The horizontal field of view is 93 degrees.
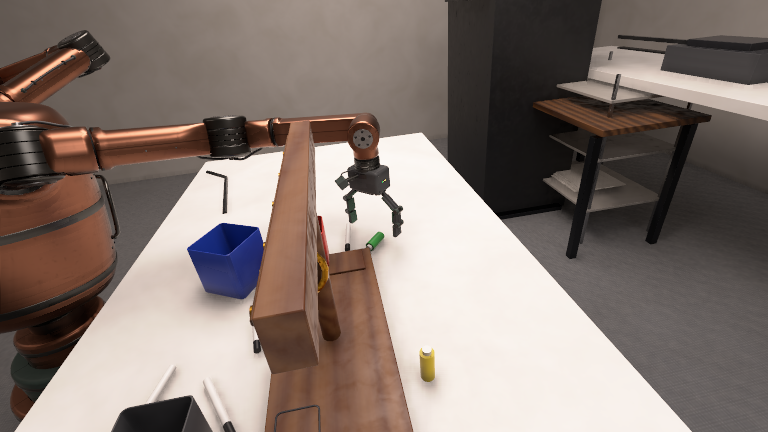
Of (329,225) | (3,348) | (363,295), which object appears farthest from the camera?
(3,348)

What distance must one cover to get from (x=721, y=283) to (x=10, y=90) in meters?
2.867

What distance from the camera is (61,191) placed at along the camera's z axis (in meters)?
0.813

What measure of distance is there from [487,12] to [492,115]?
0.541m

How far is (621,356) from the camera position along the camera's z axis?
0.640 m

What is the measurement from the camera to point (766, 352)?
1.446 meters

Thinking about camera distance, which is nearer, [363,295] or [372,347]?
[372,347]

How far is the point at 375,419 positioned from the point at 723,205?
9.558 feet

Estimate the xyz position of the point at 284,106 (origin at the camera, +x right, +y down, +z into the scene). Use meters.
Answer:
(-0.973, -1.071, 3.561)

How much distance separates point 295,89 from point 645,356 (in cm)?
331.0

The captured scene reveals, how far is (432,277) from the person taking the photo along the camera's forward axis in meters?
0.865

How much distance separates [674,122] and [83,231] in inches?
88.55

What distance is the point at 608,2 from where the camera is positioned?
351.2 centimetres

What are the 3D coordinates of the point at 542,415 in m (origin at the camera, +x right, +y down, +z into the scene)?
(0.245, 0.309, 0.563)

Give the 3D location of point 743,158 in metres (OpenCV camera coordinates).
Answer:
(2.532, -0.405, 2.563)

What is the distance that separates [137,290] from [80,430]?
0.373m

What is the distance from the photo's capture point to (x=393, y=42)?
344.9cm

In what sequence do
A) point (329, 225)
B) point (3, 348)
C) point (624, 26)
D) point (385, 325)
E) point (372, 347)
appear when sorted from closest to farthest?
point (372, 347)
point (385, 325)
point (329, 225)
point (3, 348)
point (624, 26)

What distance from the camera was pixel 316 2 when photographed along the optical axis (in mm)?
3188

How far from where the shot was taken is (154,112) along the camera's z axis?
3392 mm

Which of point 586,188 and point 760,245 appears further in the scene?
point 760,245

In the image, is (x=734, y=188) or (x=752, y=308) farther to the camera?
(x=734, y=188)

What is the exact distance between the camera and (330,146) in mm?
1759
